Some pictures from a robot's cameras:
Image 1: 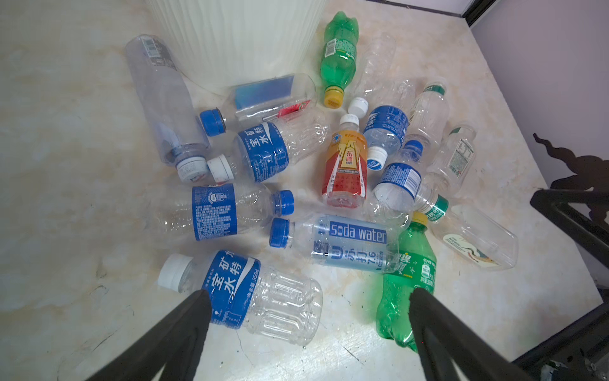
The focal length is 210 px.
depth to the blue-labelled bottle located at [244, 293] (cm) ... 20
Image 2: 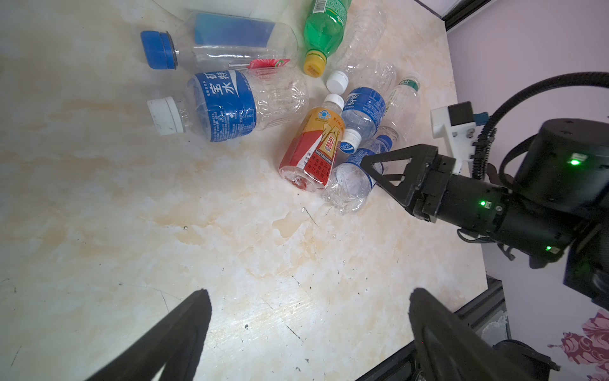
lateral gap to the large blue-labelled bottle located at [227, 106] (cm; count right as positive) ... -7
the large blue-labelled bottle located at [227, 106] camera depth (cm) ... 20
